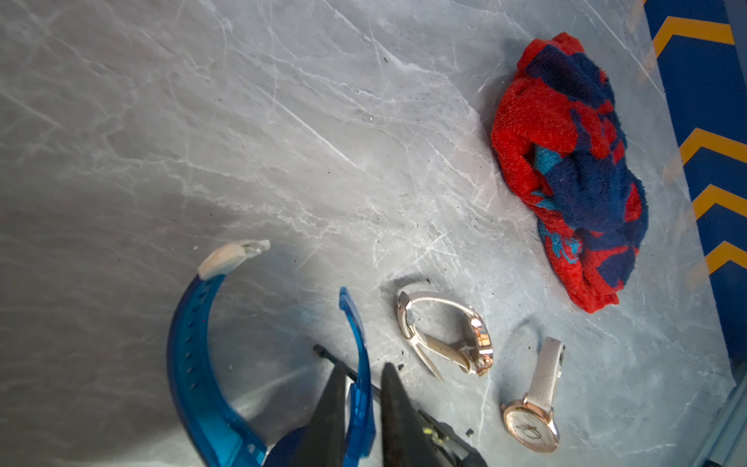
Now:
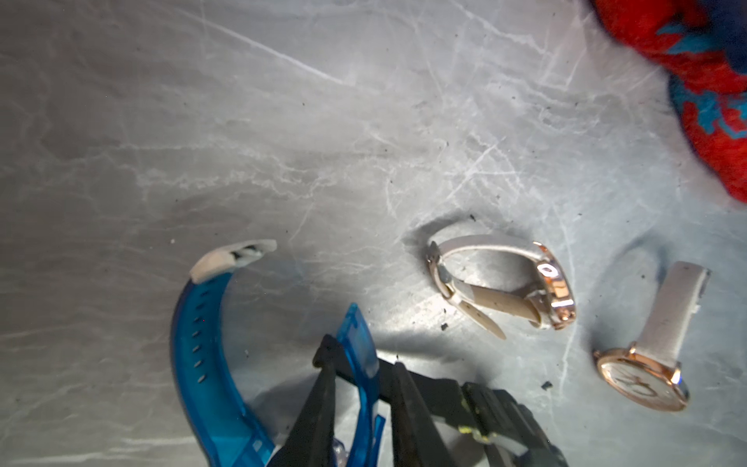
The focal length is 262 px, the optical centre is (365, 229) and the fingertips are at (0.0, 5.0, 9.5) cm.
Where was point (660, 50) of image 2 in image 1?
[532, 203]
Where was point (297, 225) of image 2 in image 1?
[304, 258]
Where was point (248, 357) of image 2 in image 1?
[231, 373]
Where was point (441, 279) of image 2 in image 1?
[406, 321]
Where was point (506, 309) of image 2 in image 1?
[447, 355]
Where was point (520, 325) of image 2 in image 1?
[453, 374]
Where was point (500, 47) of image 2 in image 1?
[452, 175]
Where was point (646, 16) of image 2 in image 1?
[526, 183]
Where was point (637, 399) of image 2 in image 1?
[529, 444]
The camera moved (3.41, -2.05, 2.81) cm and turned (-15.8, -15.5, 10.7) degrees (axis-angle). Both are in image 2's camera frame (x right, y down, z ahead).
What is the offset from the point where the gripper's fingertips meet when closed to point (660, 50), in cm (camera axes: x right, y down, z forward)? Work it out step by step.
Same point in image 1: (532, 203)
Lens distortion: small
Without the rotation = (532, 203) rotated by (15.8, 15.5, -10.7) degrees = (663, 55)
Parallax in y = 55 - 50 = 5 px, too small to triangulate
Estimated depth ≈ 11.4 cm
Right of the camera ≈ 12.9 cm
Down from the camera ≈ -7.3 cm
Offset = (right, down, depth) - fingertips = (12.9, -7.3, 11.4) - (0.0, 5.0, 9.5) = (12.9, -12.3, 1.9) cm
Between the fingers? no
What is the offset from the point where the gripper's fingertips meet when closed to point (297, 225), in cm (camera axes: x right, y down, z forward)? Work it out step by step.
Same point in image 1: (304, 258)
Lens distortion: small
Without the rotation = (304, 258) rotated by (15.8, 15.5, -10.7) degrees = (375, 189)
Parallax in x = 375 - 297 = 78 px
Pixels from centre = 375 - 365 = 10 px
Depth = (focal length * move right - pixels from centre * move ahead) / parallax = (262 * 3.41 - 10 * 2.81) / 78 = (893.42 - 28.1) / 78 = 865.32 / 78 = 11.1 cm
Right of the camera = (x - centre x) * depth / focal length = (297 - 365) * 11.1 / 262 = -2.9 cm
Down from the camera = (y - centre y) * depth / focal length = (225 - 229) * 11.1 / 262 = -0.2 cm
Offset = (right, down, depth) - fingertips = (-2.9, -0.2, 11.1) - (0.0, 5.0, 9.5) = (-2.9, -5.2, 1.6) cm
Between the fingers? no
